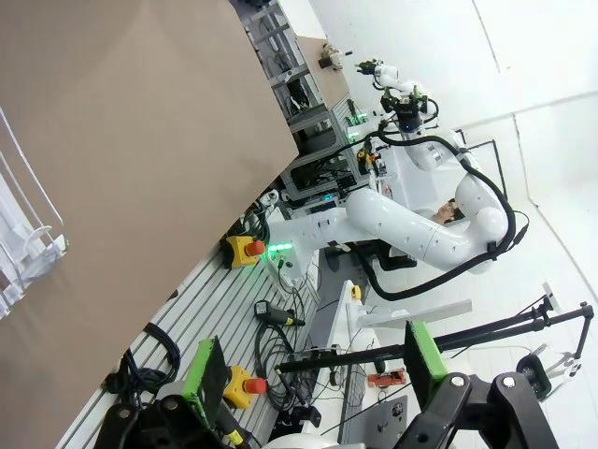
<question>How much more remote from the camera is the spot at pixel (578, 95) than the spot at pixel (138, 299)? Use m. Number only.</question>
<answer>2.50</answer>
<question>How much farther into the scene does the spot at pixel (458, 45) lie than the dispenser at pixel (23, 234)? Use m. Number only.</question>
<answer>3.11</answer>
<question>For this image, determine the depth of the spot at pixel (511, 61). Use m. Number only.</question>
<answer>3.20</answer>
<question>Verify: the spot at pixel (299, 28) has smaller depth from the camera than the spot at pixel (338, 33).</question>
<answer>yes</answer>
